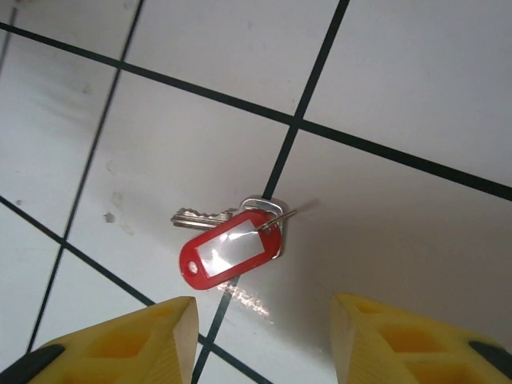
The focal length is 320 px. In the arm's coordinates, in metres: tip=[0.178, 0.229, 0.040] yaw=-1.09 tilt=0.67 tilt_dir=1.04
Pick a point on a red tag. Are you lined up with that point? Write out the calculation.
Red tag: at (230, 250)
Spot straight below the gripper: (293, 290)
Gap right in the image ≈ -0.026 m
Gap up in the image ≈ 0.016 m
Image right, in the arm's axes = (cos(yaw), sin(yaw)) = (cos(-1.09), sin(-1.09)) = (0.462, -0.887)
Image up, in the arm's axes = (-sin(yaw), cos(yaw)) = (0.887, 0.462)
Move = gap right * image right + gap up * image up = -0.026 * (0.462, -0.887) + 0.016 * (0.887, 0.462) = (0.002, 0.030) m
New position = tip + move = (0.178, 0.229) + (0.002, 0.030) = (0.180, 0.259) m
Length of the move = sqrt(0.002^2 + 0.030^2) = 0.030 m
Lined up (within 0.02 m)? 0.030 >= 0.02, so no
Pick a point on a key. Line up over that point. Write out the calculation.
Key: at (187, 218)
Spot straight below the gripper: (293, 290)
Gap right in the image ≈ -0.047 m
Gap up in the image ≈ 0.029 m
Image right, in the arm's axes = (cos(yaw), sin(yaw)) = (cos(-1.09), sin(-1.09)) = (0.462, -0.887)
Image up, in the arm's axes = (-sin(yaw), cos(yaw)) = (0.887, 0.462)
Move = gap right * image right + gap up * image up = -0.047 * (0.462, -0.887) + 0.029 * (0.887, 0.462) = (0.004, 0.055) m
New position = tip + move = (0.178, 0.229) + (0.004, 0.055) = (0.182, 0.284) m
Length of the move = sqrt(0.004^2 + 0.055^2) = 0.055 m
Already lined up (within 0.02 m)? 0.055 >= 0.02, so no
